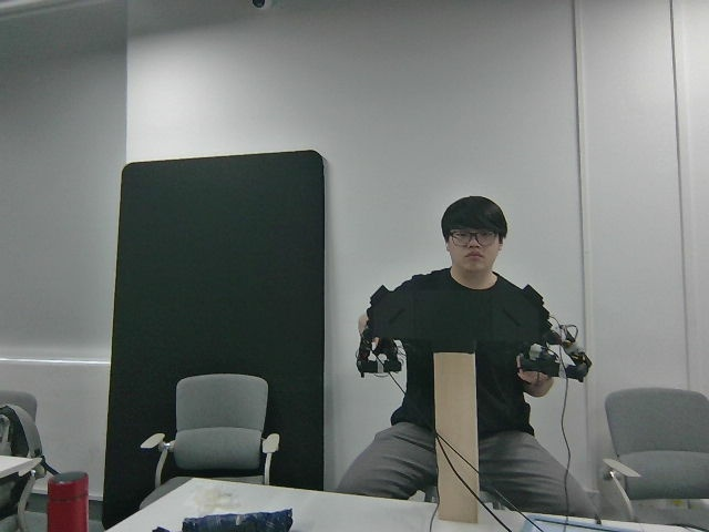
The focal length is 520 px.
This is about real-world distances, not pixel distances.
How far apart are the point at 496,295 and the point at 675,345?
155.3 centimetres

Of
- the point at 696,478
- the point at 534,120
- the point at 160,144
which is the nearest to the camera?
the point at 696,478

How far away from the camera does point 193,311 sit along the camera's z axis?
2.647 metres

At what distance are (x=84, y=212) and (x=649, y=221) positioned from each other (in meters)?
2.939

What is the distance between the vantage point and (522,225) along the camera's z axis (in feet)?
8.016

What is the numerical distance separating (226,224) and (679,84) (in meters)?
2.242

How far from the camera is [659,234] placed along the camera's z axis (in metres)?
2.315

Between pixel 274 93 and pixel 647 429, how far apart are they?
2360 millimetres

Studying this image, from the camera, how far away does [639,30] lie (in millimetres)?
2364

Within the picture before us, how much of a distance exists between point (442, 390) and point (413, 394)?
1.326 ft

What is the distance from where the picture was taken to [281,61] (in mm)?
2726

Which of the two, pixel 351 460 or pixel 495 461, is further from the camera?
pixel 351 460

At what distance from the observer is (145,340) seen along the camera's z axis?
266.7 centimetres

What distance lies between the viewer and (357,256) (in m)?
2.603

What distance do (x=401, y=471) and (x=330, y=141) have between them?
5.685 ft

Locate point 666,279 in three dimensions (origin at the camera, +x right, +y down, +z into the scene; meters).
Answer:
(1.395, 0.049, 2.304)

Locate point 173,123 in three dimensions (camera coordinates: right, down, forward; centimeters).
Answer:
(-100.4, -80.3, 284.7)

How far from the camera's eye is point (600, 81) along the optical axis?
2393 millimetres

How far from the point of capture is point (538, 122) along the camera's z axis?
2442mm

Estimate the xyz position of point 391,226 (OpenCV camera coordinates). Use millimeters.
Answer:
(182, -211, 2575)

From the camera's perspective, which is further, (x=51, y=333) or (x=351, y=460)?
(x=51, y=333)

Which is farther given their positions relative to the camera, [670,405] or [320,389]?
[320,389]

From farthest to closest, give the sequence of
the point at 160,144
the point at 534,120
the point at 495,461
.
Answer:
the point at 160,144 > the point at 534,120 > the point at 495,461
